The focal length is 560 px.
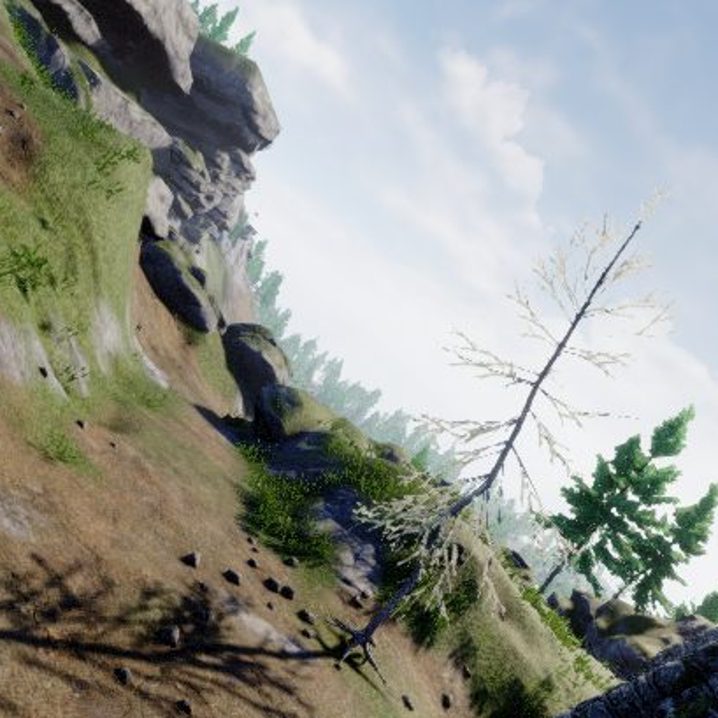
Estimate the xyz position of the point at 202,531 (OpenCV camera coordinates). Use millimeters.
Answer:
(-2994, 3310, 10447)

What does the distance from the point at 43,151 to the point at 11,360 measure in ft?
28.7

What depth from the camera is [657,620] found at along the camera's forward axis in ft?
107

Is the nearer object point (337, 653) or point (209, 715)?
point (209, 715)

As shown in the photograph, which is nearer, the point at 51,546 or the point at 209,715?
the point at 209,715

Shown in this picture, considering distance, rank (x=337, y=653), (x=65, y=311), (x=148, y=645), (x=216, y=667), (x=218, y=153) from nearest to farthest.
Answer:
(x=148, y=645), (x=216, y=667), (x=337, y=653), (x=65, y=311), (x=218, y=153)

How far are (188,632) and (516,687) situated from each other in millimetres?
9889

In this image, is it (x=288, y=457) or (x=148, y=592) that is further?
(x=288, y=457)

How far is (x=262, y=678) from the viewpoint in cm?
709

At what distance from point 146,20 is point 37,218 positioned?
57.4 metres

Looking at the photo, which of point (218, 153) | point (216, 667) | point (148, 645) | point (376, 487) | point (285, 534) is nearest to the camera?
point (148, 645)

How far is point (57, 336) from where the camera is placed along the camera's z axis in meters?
13.3

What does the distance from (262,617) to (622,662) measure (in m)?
25.9

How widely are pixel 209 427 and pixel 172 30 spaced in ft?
197

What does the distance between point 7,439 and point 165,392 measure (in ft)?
42.3

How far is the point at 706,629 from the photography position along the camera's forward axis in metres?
28.2

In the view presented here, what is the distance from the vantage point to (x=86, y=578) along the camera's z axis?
6556 millimetres

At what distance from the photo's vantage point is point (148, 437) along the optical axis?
45.2ft

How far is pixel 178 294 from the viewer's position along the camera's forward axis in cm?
3591

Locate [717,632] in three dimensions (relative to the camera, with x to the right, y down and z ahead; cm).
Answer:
(1660, 1282, 2580)

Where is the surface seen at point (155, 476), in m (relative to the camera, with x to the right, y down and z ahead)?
(-4.26, 2.49, 11.48)

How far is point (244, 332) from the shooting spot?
41.3 m

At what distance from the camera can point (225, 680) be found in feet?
21.4
